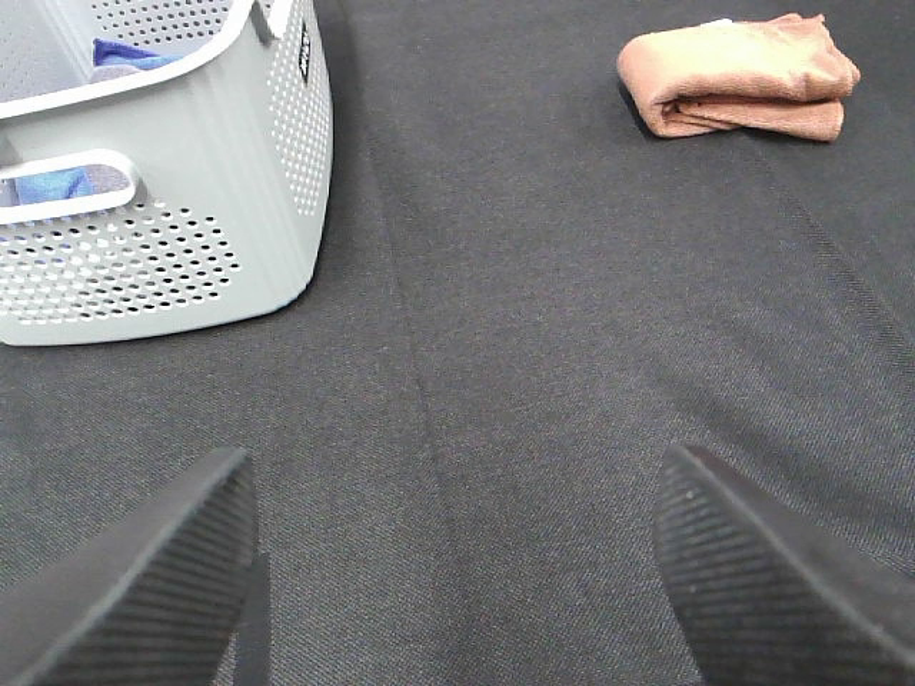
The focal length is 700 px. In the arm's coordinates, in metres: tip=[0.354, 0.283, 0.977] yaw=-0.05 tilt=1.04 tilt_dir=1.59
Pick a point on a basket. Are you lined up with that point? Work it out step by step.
Basket: at (216, 242)
Where the gripper would land if lowered straight down: below the picture
Gap right in the picture ≈ -0.159 m
Gap up in the picture ≈ 0.244 m
Picture right, in the arm's axes = (cos(yaw), sin(yaw)) = (cos(-0.05), sin(-0.05)) = (0.999, -0.050)
Picture up, in the arm's axes = (-sin(yaw), cos(yaw)) = (0.050, 0.999)
Move = gap right × picture right + gap up × picture up = -0.159 × (0.999, -0.050) + 0.244 × (0.050, 0.999) = (-0.147, 0.252) m
Goal = tip + move = (0.354, 0.283) + (-0.147, 0.252) = (0.207, 0.535) m
Distance to move = √((-0.147)² + 0.252²) = 0.292 m
Lined up (within 0.02 m)? 0.292 ≥ 0.02, so no
